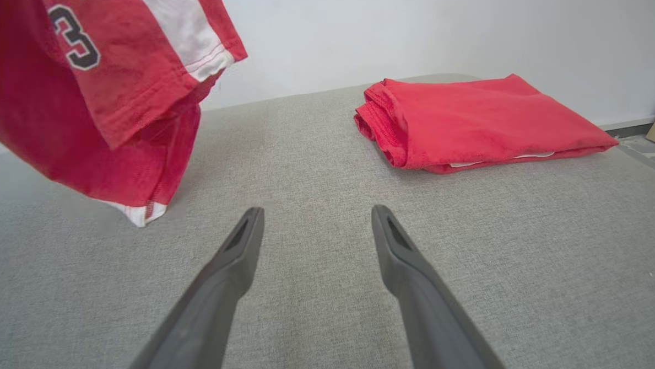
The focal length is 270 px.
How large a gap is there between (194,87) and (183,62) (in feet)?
0.057

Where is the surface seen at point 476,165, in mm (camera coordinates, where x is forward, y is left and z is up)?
(241, -132, 17)

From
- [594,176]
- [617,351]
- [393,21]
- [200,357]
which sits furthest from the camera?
[393,21]

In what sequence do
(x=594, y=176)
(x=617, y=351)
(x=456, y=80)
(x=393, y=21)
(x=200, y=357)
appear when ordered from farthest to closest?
1. (x=393, y=21)
2. (x=456, y=80)
3. (x=594, y=176)
4. (x=617, y=351)
5. (x=200, y=357)

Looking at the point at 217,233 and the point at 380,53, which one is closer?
the point at 217,233

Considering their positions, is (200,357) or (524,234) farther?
(524,234)

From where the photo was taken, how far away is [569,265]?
0.171 meters

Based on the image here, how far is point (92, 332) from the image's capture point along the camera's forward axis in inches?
6.46

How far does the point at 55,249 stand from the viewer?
216 millimetres

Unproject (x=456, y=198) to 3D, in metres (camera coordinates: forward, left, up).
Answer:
(0.221, -0.106, -0.012)

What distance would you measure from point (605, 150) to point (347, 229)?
0.264 metres

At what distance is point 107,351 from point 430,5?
0.742 metres

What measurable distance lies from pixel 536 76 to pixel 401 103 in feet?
2.172

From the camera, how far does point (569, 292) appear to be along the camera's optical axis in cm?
15.8

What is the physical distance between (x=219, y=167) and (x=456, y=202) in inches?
8.99

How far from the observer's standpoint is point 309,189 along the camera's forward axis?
0.243 m

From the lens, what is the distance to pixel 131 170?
0.221 metres

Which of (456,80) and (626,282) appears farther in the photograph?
(456,80)

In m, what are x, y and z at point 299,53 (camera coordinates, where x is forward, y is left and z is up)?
(0.606, 0.061, 0.283)

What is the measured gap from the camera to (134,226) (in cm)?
22.7

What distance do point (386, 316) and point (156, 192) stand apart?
0.684ft

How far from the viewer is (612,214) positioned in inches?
7.75

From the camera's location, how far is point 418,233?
0.199 meters
